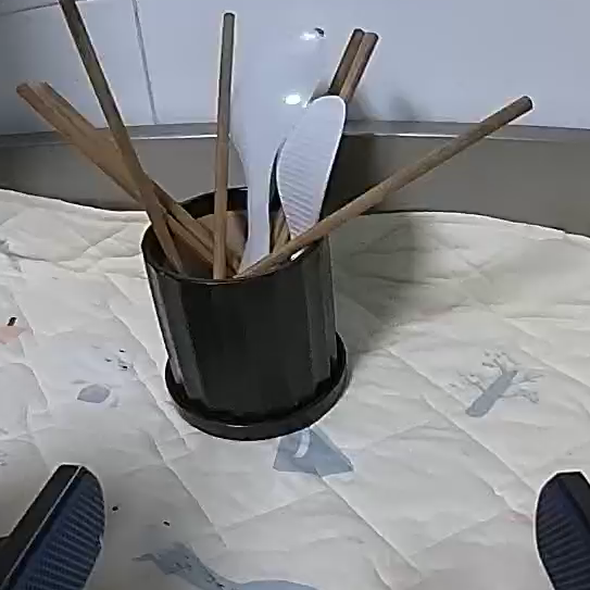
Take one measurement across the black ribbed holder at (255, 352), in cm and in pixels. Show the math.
True span ≈ 9.5 cm
Edges: (164, 341), (334, 313)
Apparent span = √((334 - 164)² + (341 - 313)²) = 172 px
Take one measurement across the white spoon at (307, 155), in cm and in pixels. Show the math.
True span ≈ 7.7 cm
Edges: (287, 232), (323, 96)
Apparent span = √((323 - 287)² + (232 - 96)²) = 141 px
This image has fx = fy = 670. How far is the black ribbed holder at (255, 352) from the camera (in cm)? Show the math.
Distance from the camera = focal length · true span / apparent span = 670 · 9.5 / 172 = 37.0 cm
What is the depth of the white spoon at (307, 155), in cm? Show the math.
Distance from the camera = focal length · true span / apparent span = 670 · 7.7 / 141 = 36.6 cm
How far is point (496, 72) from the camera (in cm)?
42.7
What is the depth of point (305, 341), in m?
0.363
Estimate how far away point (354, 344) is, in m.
0.438
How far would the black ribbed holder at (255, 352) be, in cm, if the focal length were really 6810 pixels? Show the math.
Distance from the camera = focal length · true span / apparent span = 6810 · 9.5 / 172 = 376.1 cm
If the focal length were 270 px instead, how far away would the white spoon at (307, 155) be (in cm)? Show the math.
Distance from the camera = focal length · true span / apparent span = 270 · 7.7 / 141 = 14.7 cm
